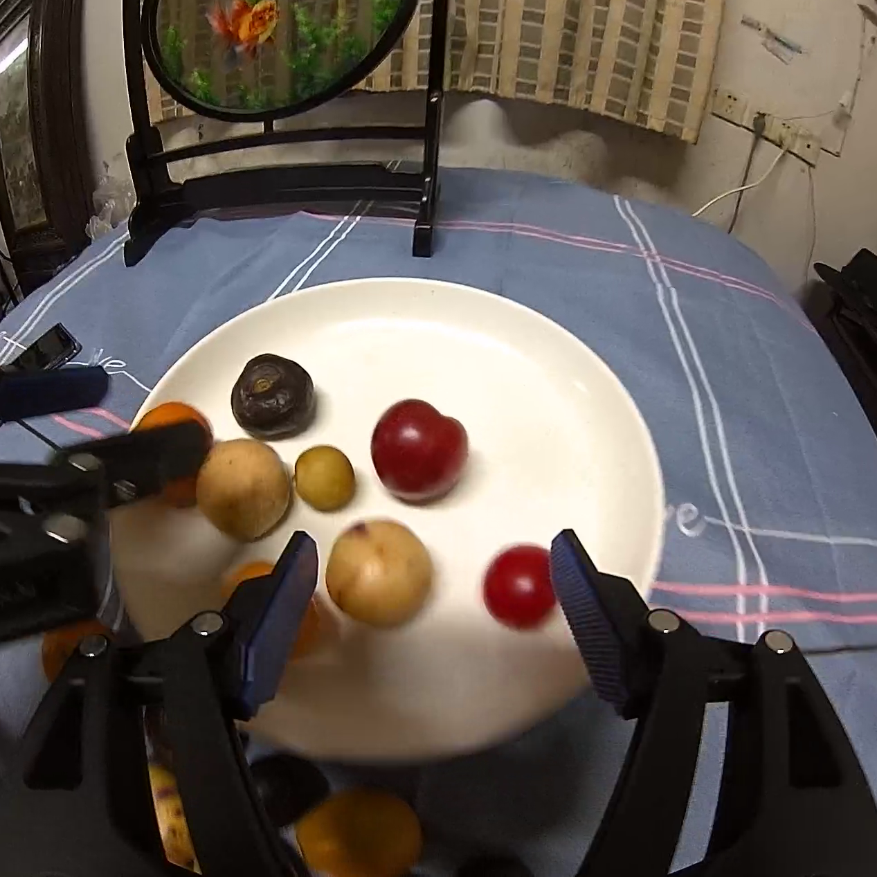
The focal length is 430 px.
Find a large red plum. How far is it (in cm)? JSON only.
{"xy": [419, 450], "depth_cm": 16.7}
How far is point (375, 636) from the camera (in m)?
0.15
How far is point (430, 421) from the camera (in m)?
0.17
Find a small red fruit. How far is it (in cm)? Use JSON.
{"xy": [520, 585], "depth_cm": 14.1}
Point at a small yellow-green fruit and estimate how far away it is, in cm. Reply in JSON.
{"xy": [324, 476], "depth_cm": 17.2}
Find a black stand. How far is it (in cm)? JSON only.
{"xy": [286, 187], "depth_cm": 37.8}
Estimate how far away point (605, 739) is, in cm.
12.3
